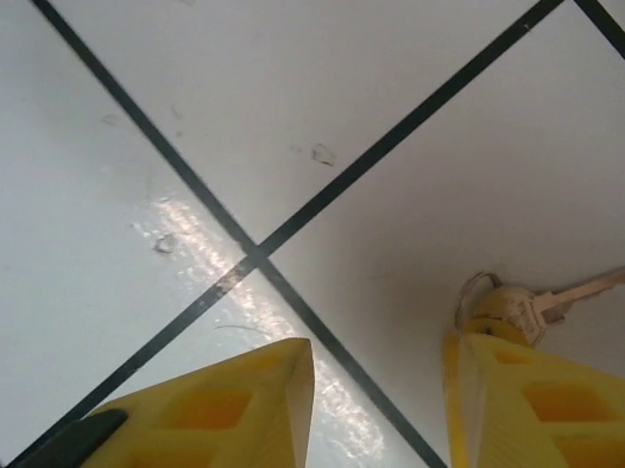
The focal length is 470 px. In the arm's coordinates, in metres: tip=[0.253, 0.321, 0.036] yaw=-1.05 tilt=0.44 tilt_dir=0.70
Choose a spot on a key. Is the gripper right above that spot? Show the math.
Key: at (518, 307)
Spot straight below the gripper: (391, 321)
Gap right in the image ≈ 0.031 m
Gap up in the image ≈ 0.004 m
Image right, in the arm's axes = (cos(yaw), sin(yaw)) = (cos(-1.05), sin(-1.05)) = (0.498, -0.867)
Image up, in the arm's axes = (-sin(yaw), cos(yaw)) = (0.867, 0.498)
Move = gap right × image right + gap up × image up = 0.031 × (0.498, -0.867) + 0.004 × (0.867, 0.498) = (0.019, -0.025) m
Target = tip + move = (0.253, 0.321) + (0.019, -0.025) = (0.272, 0.296) m
Distance to move = √(0.019² + (-0.025)²) = 0.031 m
Lined up (within 0.02 m)? 0.031 ≥ 0.02, so no
